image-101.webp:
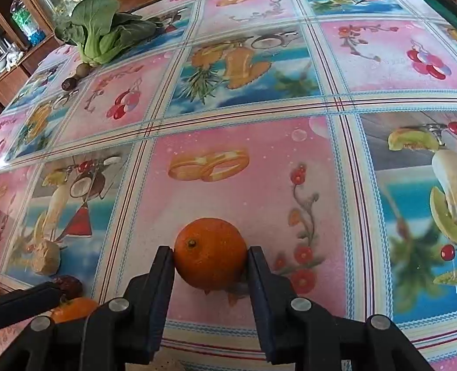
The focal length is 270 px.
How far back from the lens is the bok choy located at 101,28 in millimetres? About 280 mm
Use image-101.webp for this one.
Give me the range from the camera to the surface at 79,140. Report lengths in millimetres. About 230 mm
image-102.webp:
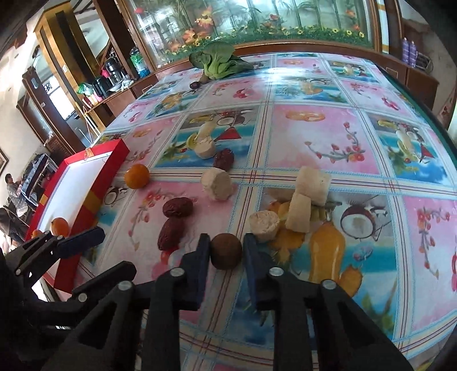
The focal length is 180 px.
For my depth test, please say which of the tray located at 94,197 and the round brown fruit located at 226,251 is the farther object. The tray
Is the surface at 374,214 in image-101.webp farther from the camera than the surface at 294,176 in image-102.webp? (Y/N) N
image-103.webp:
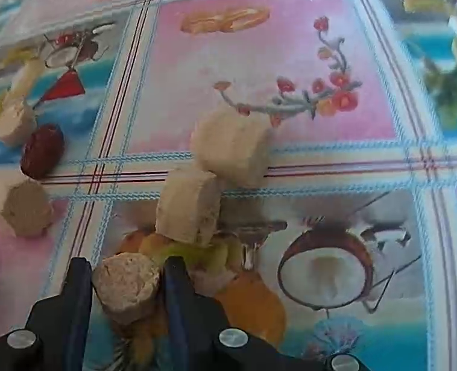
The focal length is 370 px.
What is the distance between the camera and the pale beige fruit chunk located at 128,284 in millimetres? About 109 mm
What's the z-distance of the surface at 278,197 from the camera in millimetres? About 136 mm
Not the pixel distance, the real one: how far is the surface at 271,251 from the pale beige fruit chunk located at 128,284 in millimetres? About 49 mm
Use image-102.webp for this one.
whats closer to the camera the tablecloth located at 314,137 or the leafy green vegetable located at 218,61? The tablecloth
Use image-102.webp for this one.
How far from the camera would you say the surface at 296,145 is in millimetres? About 169 mm
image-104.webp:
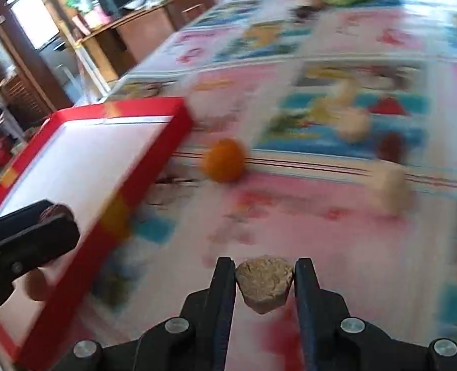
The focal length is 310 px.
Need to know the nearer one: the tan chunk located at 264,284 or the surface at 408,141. The tan chunk located at 264,284
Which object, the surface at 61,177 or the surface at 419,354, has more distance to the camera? The surface at 61,177
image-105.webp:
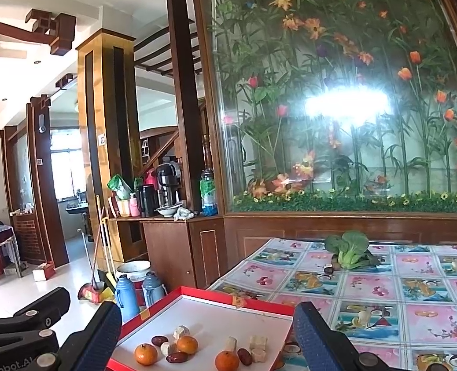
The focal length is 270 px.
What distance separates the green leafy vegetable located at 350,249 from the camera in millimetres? About 635 mm
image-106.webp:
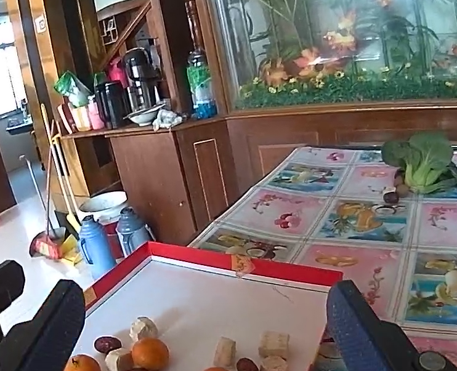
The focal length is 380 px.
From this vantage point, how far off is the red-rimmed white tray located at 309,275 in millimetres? About 390 mm
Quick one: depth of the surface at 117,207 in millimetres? About 1868 mm
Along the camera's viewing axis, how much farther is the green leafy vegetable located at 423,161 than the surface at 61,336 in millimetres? About 451 mm
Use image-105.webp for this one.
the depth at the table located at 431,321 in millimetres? About 339 mm
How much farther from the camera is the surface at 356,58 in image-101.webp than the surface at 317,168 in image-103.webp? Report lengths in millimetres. 44 mm
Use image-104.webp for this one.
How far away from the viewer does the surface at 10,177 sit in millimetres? About 339 mm
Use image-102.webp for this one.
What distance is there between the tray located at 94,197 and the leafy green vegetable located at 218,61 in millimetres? About 377 mm
